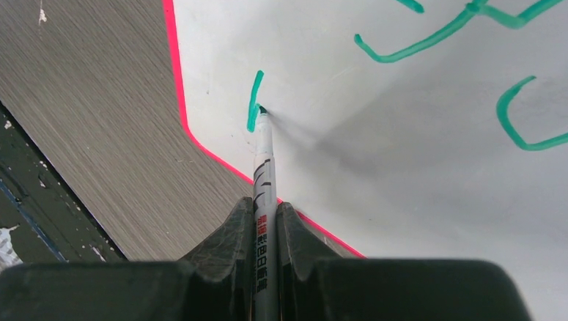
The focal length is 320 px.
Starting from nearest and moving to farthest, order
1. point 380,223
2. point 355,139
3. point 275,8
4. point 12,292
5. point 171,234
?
point 12,292, point 275,8, point 355,139, point 380,223, point 171,234

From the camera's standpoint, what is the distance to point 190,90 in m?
0.19

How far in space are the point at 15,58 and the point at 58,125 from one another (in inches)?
3.09

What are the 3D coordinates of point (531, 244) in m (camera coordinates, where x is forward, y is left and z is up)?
(0.139, -0.108, -0.037)

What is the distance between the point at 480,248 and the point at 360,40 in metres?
0.12

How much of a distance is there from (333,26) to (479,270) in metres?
0.10

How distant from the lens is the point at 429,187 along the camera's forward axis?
147mm

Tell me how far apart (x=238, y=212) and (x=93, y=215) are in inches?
10.35

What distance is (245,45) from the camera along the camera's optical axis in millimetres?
141

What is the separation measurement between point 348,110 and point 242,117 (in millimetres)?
71

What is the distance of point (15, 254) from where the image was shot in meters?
0.34

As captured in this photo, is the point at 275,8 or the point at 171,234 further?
the point at 171,234

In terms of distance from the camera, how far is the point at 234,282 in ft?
0.21

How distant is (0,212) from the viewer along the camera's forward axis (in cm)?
33.2

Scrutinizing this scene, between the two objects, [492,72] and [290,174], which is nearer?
[492,72]

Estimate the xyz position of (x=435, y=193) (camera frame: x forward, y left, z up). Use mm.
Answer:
(148, -70, -16)

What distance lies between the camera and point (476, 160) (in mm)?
121

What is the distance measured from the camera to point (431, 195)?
151 millimetres

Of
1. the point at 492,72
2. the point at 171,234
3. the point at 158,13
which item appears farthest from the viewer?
the point at 171,234

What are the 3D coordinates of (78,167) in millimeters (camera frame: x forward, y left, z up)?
(310, 208, -7)

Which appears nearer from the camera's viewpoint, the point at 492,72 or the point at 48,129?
the point at 492,72

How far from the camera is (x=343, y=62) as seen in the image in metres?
0.12

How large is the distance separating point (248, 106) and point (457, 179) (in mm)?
108
